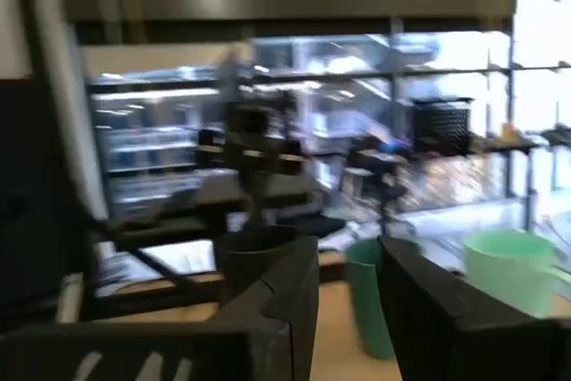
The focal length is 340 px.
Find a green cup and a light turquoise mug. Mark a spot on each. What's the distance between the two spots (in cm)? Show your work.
Green cup: at (379, 347), depth ~ 32.6 cm
Light turquoise mug: at (510, 259), depth ~ 32.0 cm
Difference across the image ~ 14.9 cm
Depth difference = 32.6 - 32.0 = 0.6 cm
Total distance = sqrt(difference across the image**2 + depth difference**2) = sqrt(14.9**2 + 0.6**2) = 14.9 cm
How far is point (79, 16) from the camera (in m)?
3.181
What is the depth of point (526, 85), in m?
4.039
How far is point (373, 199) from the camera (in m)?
3.739
